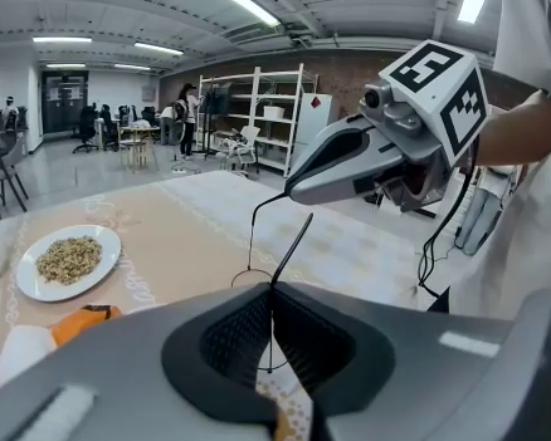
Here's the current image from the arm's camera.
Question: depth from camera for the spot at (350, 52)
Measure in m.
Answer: about 2.44 m

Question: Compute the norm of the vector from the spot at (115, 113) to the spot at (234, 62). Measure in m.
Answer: about 3.75 m

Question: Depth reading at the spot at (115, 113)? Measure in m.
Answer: about 3.77 m

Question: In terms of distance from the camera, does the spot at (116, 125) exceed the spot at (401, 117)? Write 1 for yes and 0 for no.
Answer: 1

